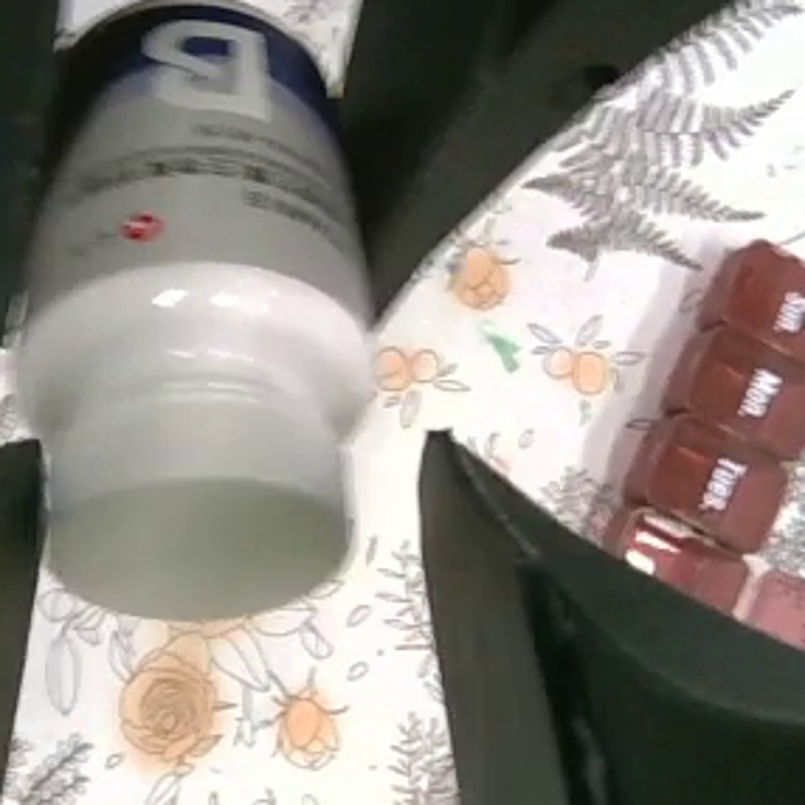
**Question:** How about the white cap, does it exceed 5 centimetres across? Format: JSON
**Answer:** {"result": false}

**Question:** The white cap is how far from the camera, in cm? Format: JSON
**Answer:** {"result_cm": 12.9}

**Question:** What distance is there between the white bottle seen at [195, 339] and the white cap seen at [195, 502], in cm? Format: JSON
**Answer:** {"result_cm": 2.0}

